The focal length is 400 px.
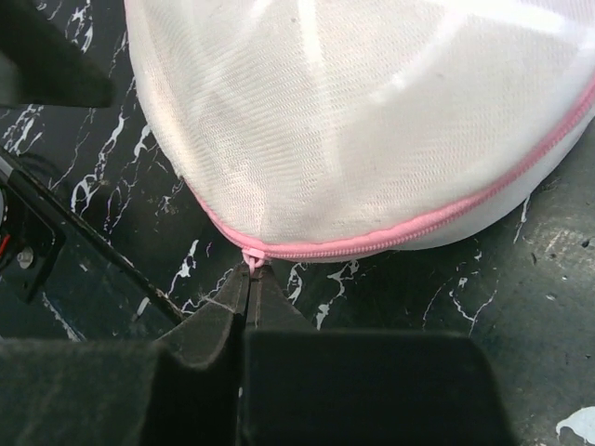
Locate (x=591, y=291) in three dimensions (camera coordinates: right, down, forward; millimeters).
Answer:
(118, 27, 167)

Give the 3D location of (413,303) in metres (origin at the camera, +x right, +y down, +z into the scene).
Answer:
(0.055, 0.039, 0.196)

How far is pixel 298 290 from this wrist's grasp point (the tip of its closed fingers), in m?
0.079

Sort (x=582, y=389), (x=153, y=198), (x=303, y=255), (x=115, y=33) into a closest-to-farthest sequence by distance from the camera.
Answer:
(x=303, y=255)
(x=582, y=389)
(x=153, y=198)
(x=115, y=33)

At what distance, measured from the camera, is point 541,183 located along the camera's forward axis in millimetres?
182

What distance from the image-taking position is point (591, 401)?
0.527ft

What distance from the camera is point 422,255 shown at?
0.650ft

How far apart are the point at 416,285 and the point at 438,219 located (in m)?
0.094

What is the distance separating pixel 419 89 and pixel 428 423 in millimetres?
94

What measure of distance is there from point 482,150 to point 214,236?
18.4 cm

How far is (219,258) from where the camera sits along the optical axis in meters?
0.251

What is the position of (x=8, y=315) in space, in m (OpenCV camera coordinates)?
(-0.259, 0.083, 0.342)

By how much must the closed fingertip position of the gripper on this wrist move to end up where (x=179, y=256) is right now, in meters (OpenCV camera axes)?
(-0.062, 0.004, 0.117)

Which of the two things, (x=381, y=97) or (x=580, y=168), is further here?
(x=580, y=168)

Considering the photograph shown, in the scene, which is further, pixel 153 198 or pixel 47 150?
pixel 47 150

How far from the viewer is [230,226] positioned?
0.137 meters

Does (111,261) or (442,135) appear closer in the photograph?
(442,135)

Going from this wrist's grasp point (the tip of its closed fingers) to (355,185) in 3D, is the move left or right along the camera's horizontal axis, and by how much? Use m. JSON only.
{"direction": "right", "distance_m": 0.033}

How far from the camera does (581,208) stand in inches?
6.84

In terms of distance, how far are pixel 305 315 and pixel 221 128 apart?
124 mm

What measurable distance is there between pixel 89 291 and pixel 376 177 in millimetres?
272

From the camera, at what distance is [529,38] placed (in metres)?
0.101

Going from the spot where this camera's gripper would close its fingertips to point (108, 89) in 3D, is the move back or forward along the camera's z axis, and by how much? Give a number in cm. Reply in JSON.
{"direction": "forward", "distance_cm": 4.7}

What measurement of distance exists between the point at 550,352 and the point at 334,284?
9.8cm

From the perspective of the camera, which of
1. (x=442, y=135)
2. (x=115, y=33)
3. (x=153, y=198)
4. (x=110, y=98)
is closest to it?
(x=442, y=135)

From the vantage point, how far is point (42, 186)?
35.5cm

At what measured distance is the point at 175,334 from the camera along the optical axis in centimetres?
8.3
